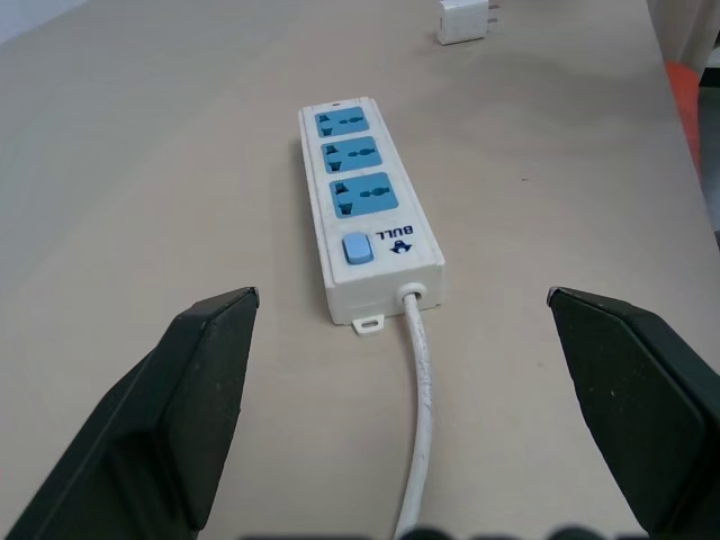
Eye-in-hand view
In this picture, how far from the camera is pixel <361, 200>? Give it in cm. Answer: around 22.8 centimeters
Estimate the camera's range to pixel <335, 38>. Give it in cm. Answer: around 45.4 centimeters
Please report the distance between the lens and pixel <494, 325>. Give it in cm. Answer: around 20.9 centimeters
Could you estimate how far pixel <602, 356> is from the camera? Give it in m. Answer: around 0.081 meters
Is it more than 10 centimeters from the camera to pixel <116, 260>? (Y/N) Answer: Y
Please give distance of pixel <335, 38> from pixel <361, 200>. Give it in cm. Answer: around 30.6 centimeters
